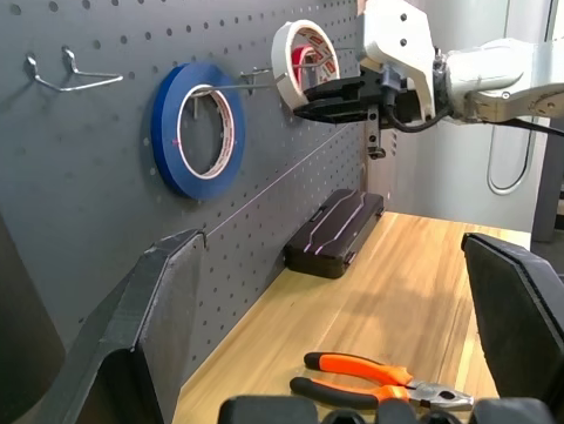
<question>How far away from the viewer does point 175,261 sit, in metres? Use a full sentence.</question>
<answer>From the viewpoint of this photo, point 175,261 is 0.104m away.</answer>
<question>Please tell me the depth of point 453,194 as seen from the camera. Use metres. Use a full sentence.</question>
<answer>In this image, the depth of point 453,194 is roughly 1.006m.</answer>
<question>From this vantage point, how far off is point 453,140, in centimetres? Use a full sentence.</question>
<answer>From the viewpoint of this photo, point 453,140 is 96.2cm away.</answer>
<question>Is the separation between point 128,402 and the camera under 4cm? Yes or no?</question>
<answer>No</answer>
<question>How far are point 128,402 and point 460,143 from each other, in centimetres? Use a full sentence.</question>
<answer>Between point 128,402 and point 460,143, the distance is 98.0cm.</answer>
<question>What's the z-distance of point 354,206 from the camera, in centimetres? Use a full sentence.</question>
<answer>Relative to the camera, point 354,206 sits at a depth of 68.7cm.</answer>
